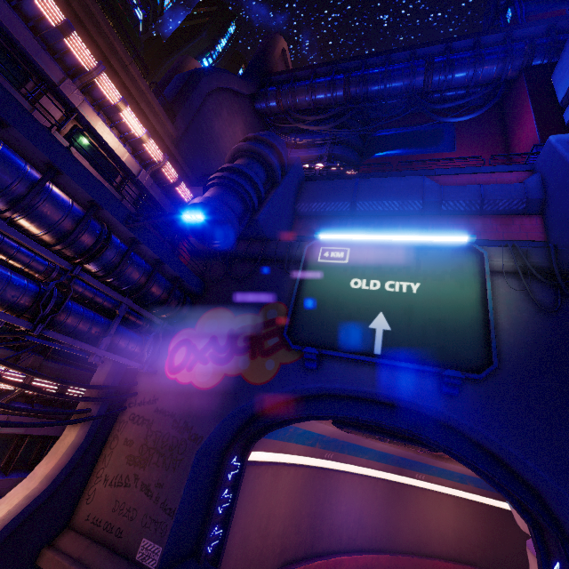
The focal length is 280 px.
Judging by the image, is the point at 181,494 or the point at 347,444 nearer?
the point at 181,494

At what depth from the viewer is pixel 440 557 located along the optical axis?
106 ft

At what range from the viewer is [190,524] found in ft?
37.6

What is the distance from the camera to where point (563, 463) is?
8500 millimetres

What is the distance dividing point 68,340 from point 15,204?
464 centimetres

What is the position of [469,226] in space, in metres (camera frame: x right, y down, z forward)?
(10.04, -3.16, 15.41)

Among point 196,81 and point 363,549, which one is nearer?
point 196,81

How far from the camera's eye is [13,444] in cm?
1263

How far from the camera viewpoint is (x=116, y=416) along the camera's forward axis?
43.2 feet

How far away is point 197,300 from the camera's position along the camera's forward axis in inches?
605

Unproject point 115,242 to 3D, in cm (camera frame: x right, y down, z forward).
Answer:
(-643, -160, 1080)

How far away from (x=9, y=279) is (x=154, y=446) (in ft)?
27.3

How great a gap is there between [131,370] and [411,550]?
1465 inches

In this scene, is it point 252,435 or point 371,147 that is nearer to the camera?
point 252,435

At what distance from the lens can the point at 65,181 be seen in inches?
360

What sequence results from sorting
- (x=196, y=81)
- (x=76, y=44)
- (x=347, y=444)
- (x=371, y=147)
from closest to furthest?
(x=76, y=44) < (x=196, y=81) < (x=347, y=444) < (x=371, y=147)

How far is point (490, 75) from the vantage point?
27.0m

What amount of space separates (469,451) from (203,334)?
12.4 m

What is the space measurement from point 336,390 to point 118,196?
15.2m

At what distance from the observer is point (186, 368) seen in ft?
44.3

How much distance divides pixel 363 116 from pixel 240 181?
2890 centimetres

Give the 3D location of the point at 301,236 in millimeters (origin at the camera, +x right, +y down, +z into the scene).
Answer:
(1118, -3067, 18344)

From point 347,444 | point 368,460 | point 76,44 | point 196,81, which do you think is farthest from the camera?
point 368,460
